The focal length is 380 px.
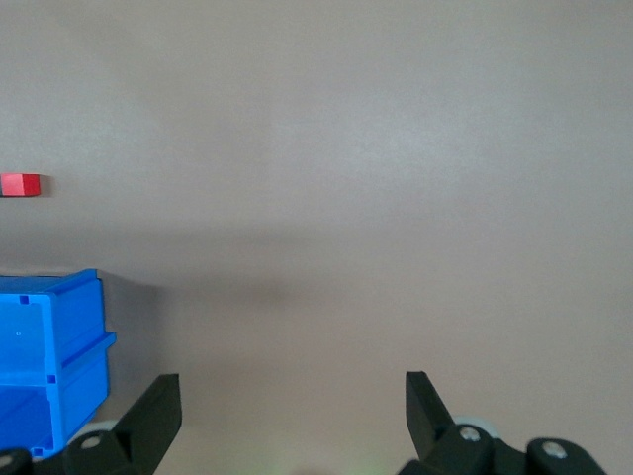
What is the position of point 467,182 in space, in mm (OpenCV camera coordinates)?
(241, -92, 620)

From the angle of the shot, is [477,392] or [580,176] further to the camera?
[477,392]

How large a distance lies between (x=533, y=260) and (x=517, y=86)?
0.924 feet

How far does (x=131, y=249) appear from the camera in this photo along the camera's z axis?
658 mm

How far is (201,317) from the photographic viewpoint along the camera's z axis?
67.3 cm

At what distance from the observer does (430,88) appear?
1.965 ft

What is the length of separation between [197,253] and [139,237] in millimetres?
103

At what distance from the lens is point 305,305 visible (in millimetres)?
662

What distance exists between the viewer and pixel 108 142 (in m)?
0.63

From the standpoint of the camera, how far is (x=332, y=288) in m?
0.66

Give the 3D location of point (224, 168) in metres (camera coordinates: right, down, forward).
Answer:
(-0.156, -0.116, 0.631)

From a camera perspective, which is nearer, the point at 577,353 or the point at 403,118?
the point at 403,118

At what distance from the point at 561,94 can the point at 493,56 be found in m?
0.12

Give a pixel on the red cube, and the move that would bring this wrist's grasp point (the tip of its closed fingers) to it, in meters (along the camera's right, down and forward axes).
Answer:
[20,184], offset (-0.468, -0.147, 0.445)

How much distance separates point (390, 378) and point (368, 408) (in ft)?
0.23

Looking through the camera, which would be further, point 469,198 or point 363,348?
point 363,348

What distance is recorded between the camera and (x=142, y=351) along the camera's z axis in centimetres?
68.8

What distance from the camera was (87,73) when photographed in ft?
2.02
